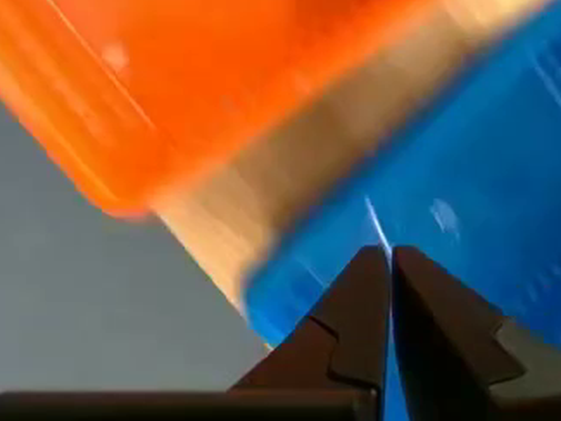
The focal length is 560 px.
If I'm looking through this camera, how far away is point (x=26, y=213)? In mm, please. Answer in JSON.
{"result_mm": 266}
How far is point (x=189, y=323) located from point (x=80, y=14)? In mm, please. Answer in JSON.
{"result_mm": 142}
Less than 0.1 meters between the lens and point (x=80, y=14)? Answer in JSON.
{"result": false}
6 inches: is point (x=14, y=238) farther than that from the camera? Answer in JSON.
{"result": true}
